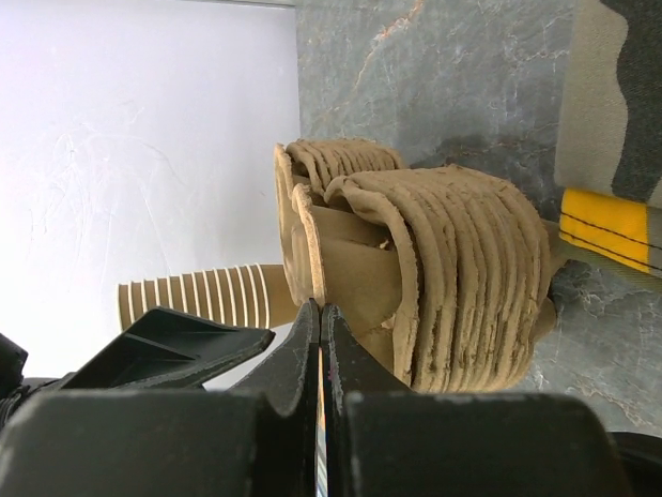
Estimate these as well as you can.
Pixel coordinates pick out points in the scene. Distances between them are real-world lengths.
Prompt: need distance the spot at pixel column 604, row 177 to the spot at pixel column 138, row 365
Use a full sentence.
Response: The spot at pixel column 604, row 177 and the spot at pixel column 138, row 365 are 8.9 in apart.

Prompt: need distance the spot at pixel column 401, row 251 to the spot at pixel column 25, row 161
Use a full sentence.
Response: The spot at pixel column 401, row 251 and the spot at pixel column 25, row 161 are 23.5 in apart.

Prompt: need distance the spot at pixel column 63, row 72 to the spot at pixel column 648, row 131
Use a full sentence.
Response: The spot at pixel column 63, row 72 and the spot at pixel column 648, row 131 are 25.2 in apart.

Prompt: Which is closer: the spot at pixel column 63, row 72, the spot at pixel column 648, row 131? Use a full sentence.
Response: From the camera's viewpoint, the closer of the spot at pixel column 63, row 72 and the spot at pixel column 648, row 131 is the spot at pixel column 648, row 131.

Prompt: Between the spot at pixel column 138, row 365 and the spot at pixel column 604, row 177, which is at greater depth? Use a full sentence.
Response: Comparing the spot at pixel column 604, row 177 and the spot at pixel column 138, row 365, the more distant object is the spot at pixel column 138, row 365.

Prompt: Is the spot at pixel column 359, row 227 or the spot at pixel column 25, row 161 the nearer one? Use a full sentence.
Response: Depth-wise, of the spot at pixel column 359, row 227 and the spot at pixel column 25, row 161, the nearer is the spot at pixel column 359, row 227.

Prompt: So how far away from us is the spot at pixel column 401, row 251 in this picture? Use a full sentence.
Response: The spot at pixel column 401, row 251 sits 6.4 in from the camera.

